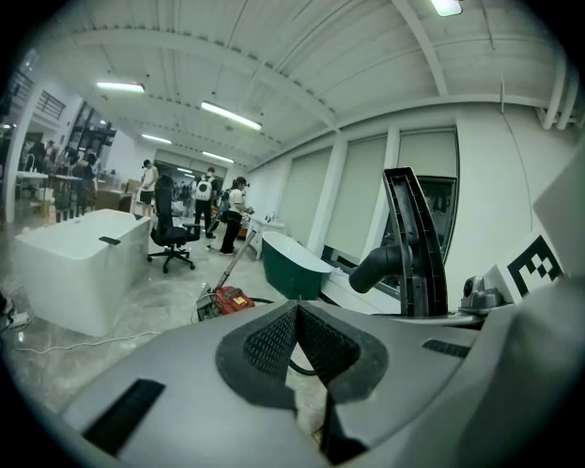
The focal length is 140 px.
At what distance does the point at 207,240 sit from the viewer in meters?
3.022

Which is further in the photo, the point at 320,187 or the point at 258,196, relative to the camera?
the point at 258,196

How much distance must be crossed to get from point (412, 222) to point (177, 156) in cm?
695.3

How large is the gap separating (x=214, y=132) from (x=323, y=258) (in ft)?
14.609

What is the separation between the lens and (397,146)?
4.600 ft

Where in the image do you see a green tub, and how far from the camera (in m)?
(294,266), 1.642 m

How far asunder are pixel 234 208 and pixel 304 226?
140.3 centimetres

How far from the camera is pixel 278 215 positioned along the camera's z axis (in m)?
3.602

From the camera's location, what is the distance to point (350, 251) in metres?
1.908

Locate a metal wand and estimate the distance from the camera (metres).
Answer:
[231,266], 0.837 metres

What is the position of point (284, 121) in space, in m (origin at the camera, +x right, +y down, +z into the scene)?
(-0.168, -2.331, 2.469)

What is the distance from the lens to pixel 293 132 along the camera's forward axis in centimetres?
280.8

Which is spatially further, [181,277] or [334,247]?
[334,247]

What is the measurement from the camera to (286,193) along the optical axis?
3482mm

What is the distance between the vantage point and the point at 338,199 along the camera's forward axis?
219.9cm

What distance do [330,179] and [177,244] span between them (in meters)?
2.487

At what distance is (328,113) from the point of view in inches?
72.38

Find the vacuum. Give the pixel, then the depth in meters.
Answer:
(230,302), 0.807 meters

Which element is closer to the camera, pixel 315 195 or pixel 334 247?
pixel 334 247

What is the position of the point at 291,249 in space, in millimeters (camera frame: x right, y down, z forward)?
(-16, 263, 2388)
